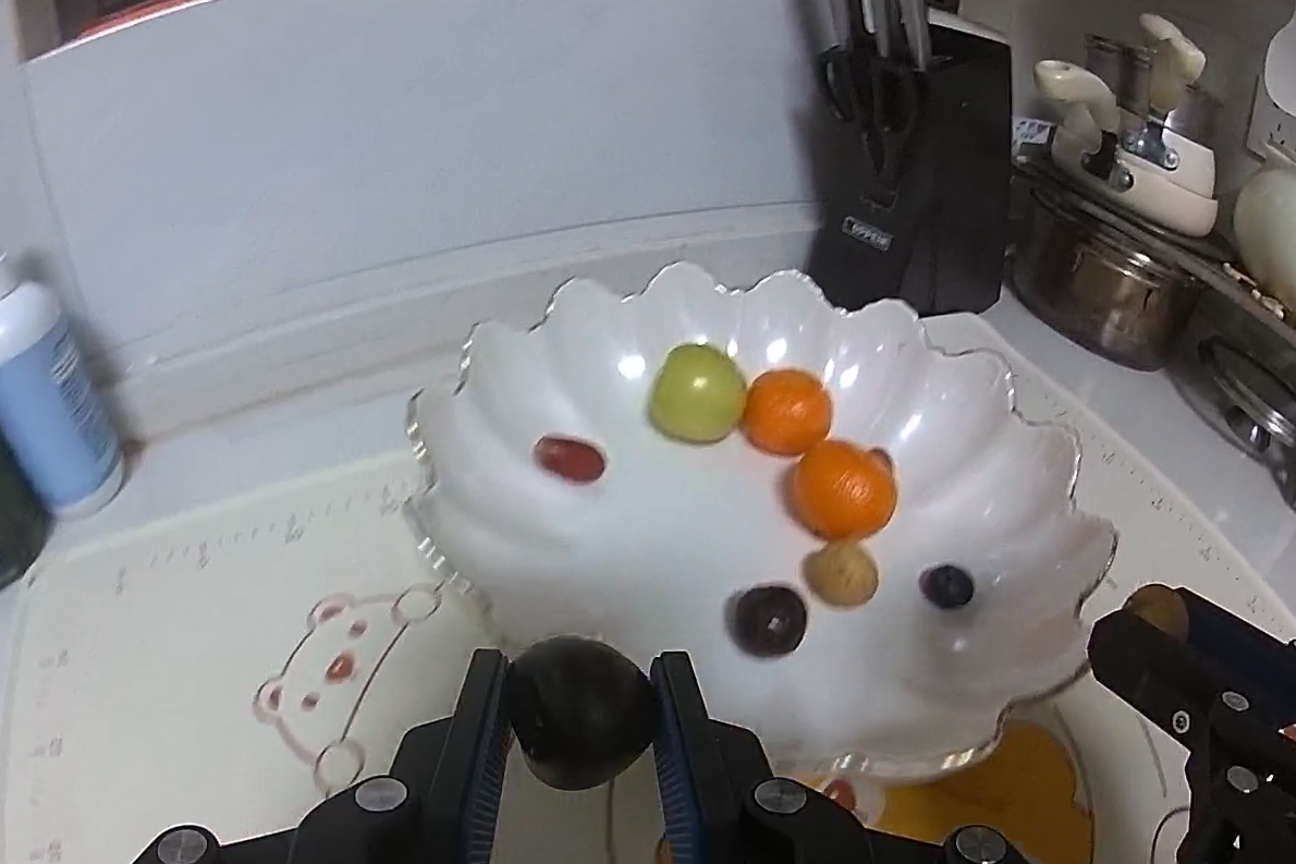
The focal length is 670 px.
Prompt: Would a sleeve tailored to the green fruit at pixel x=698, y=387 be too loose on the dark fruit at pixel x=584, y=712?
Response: yes

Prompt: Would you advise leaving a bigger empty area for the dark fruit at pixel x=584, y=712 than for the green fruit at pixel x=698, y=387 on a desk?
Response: no

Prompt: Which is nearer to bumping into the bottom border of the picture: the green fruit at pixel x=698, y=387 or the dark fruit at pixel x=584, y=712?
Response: the dark fruit

